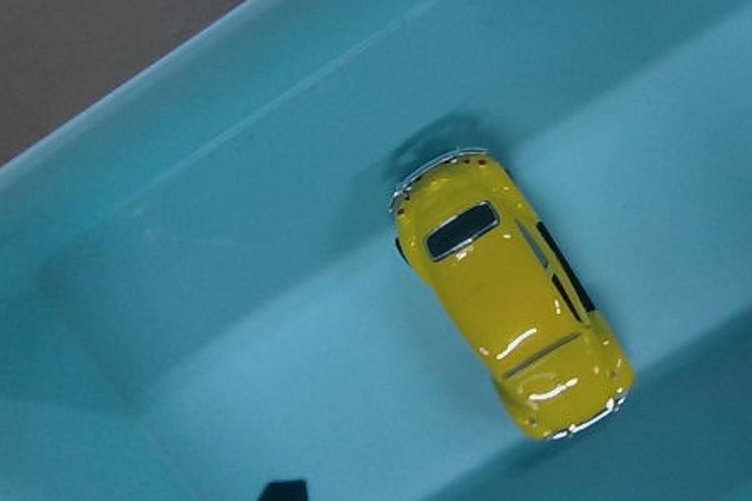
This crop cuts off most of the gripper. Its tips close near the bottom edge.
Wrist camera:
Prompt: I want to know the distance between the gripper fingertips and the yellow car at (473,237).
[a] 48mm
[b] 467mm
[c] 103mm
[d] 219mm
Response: c

